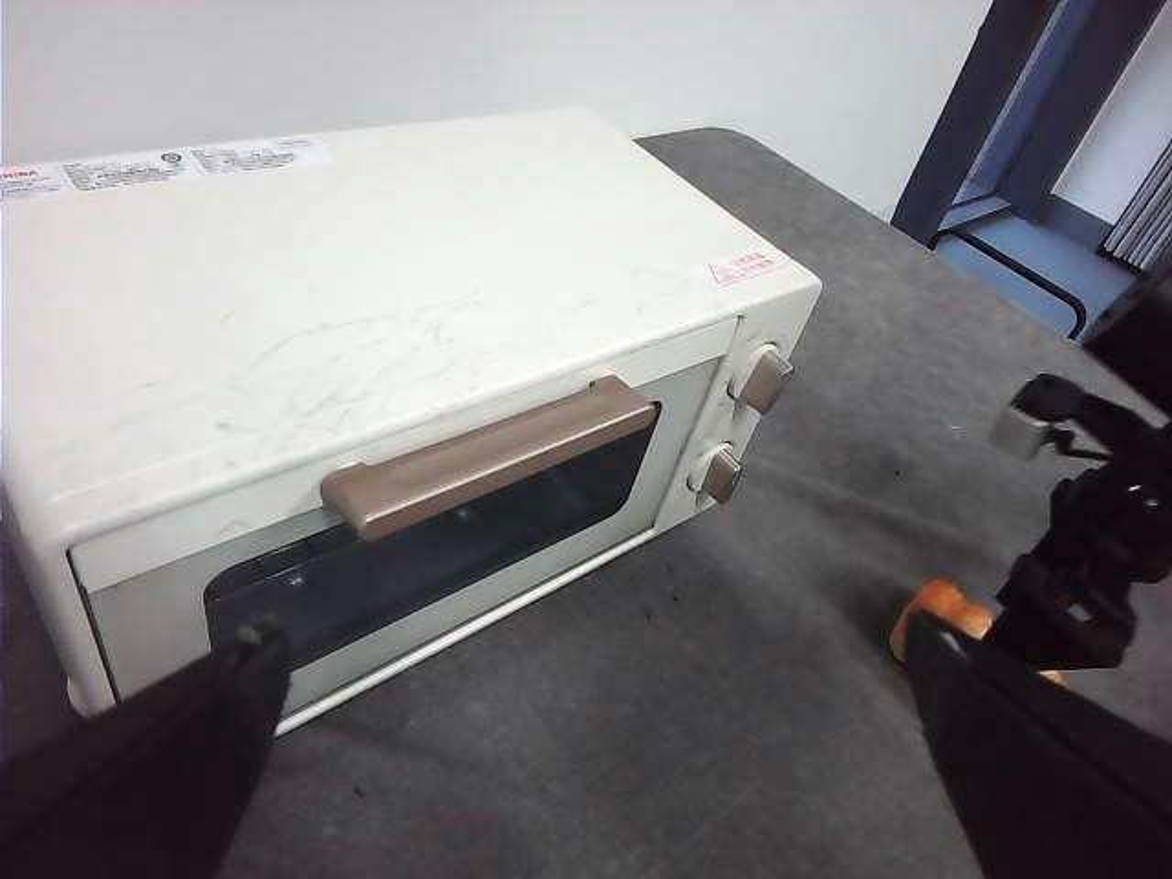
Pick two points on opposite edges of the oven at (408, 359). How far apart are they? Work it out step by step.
Actual span ≈ 27.8 cm
Edges: (385, 129), (438, 650)
Span in pixels = √((438 - 385)² + (650 - 129)²) = 524 px
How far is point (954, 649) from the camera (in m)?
0.103
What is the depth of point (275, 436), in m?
0.274
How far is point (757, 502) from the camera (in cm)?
60.8
